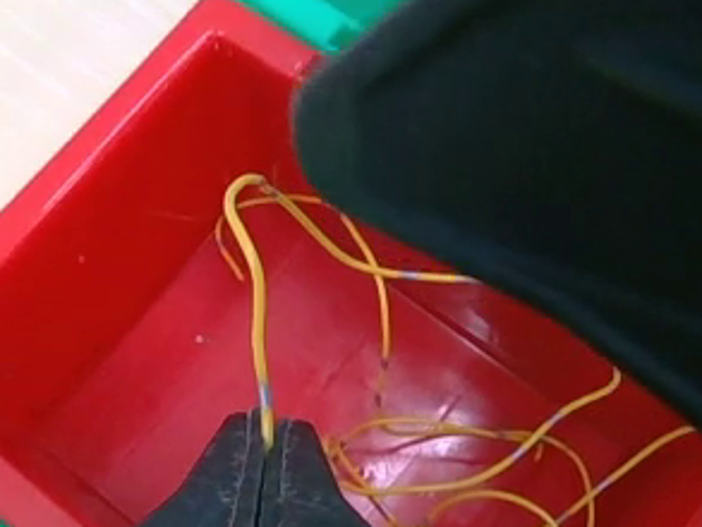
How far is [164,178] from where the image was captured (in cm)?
23.3

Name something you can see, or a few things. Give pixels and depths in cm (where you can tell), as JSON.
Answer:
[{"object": "orange-yellow cable", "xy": [252, 283]}, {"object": "red bin", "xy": [27, 211], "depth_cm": 20.1}]

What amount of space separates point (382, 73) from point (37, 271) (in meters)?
0.152

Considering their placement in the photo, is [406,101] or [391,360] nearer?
[406,101]

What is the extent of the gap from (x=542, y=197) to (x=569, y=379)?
191 millimetres

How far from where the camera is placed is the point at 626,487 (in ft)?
0.822

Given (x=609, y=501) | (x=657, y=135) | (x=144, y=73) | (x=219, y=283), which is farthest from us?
(x=219, y=283)

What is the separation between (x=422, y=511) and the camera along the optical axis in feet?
0.826

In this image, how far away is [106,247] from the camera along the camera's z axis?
228 millimetres

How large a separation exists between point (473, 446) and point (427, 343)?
0.032 m

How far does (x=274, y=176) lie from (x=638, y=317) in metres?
0.194

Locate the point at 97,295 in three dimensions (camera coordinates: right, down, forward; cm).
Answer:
(-6.6, 0.8, 23.9)

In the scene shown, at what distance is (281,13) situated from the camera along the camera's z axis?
0.217m

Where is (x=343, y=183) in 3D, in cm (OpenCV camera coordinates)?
(-0.1, -0.7, 8.5)

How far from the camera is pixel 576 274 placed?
7.5 centimetres

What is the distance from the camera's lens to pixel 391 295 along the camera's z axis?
0.893 ft

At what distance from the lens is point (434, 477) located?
25.5 centimetres

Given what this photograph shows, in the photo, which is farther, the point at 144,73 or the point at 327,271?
the point at 327,271
